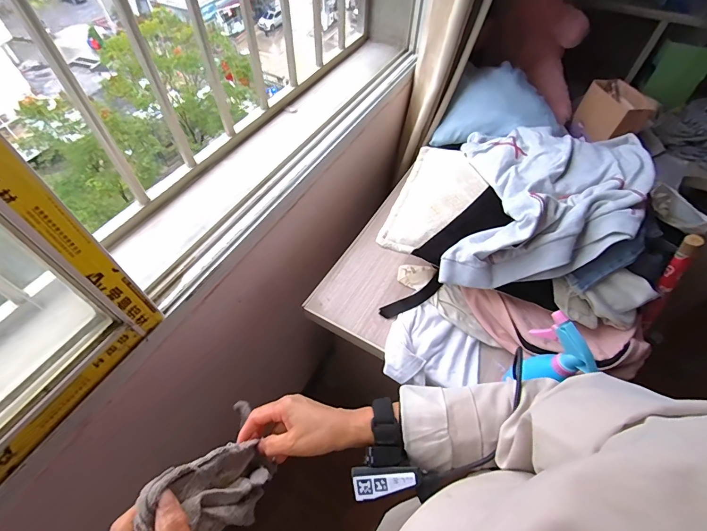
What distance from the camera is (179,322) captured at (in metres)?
0.534

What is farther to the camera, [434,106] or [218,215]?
[434,106]

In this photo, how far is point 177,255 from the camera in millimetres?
613

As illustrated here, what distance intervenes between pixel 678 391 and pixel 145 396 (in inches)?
97.27

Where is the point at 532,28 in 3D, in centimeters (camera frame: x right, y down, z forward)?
(50.0, -66.2, 99.4)

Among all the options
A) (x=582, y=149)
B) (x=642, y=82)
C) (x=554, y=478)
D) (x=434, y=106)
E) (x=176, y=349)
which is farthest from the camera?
(x=642, y=82)

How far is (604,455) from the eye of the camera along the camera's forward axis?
0.606 feet

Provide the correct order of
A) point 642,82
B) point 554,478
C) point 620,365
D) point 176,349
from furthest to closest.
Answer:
point 642,82 > point 620,365 > point 176,349 > point 554,478

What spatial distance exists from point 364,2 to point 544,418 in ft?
3.691

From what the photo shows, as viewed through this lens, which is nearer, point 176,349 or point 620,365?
point 176,349

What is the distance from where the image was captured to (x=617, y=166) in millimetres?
637

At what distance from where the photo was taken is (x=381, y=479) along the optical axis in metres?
0.354

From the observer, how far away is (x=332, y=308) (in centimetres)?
67.4

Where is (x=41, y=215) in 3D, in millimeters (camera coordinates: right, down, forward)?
(-276, -44, 315)

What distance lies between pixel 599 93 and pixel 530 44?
0.849 ft

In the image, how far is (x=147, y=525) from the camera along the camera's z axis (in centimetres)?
27.3

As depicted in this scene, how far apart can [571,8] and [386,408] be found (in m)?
1.118

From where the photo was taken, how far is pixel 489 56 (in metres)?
1.107

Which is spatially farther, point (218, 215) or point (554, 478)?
point (218, 215)

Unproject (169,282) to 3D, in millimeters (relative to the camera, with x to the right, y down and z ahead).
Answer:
(-288, 27, 557)

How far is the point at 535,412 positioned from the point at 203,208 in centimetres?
60.5

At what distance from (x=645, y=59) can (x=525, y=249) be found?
39.99 inches

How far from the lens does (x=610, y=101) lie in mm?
884
